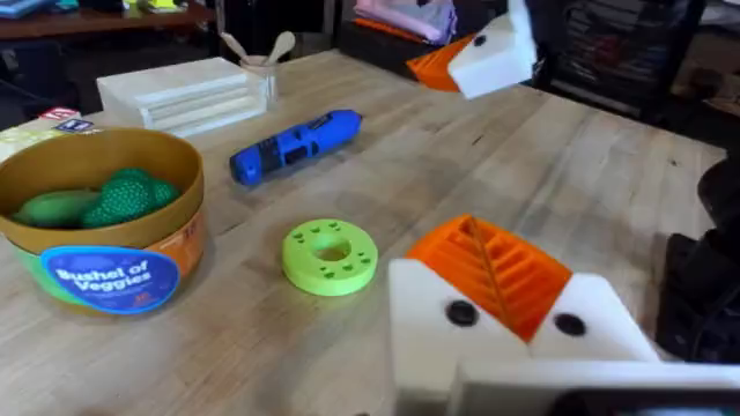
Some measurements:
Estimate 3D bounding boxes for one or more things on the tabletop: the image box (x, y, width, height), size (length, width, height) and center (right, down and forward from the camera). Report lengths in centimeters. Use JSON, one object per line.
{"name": "lime green ring", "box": [282, 218, 96, 78], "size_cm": [8.4, 8.3, 2.2], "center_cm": [-3.7, 4.7, 39.1]}

